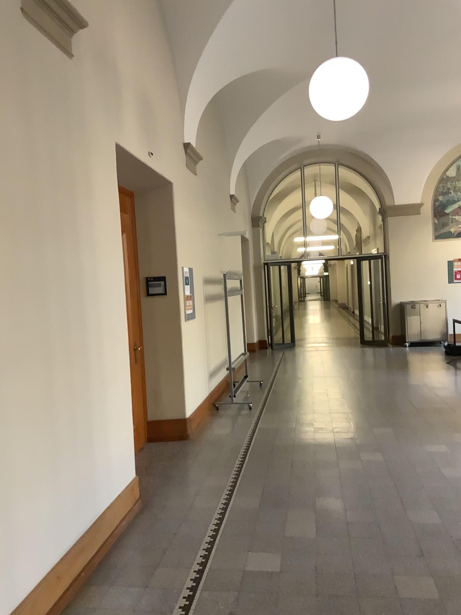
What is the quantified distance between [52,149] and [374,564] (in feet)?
9.43

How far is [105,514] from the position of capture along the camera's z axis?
3.19 m

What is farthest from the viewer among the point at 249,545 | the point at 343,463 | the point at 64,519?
the point at 343,463

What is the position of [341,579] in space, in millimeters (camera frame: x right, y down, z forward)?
(589, 1469, 2703)

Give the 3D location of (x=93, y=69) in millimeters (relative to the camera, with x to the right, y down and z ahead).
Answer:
(-906, -1540, 3412)

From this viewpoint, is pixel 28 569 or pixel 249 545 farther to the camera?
pixel 249 545

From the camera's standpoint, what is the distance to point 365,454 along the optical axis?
14.8 ft

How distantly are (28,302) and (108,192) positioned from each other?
4.32ft

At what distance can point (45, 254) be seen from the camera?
2633 mm

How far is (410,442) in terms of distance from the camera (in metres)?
4.74

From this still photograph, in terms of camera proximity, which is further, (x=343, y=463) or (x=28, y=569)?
(x=343, y=463)

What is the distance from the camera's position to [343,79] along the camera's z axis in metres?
4.07

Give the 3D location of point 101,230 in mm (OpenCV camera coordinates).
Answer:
(-847, -462, 3371)

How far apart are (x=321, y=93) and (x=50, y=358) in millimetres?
2998

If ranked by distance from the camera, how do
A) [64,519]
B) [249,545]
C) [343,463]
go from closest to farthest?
[64,519], [249,545], [343,463]

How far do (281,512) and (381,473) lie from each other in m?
1.03

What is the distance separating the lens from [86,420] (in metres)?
3.03

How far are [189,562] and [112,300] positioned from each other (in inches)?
67.0

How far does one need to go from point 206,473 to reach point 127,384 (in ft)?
3.73

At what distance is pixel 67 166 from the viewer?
9.66ft

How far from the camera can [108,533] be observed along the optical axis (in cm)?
317

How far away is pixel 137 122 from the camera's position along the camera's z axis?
4.30 metres
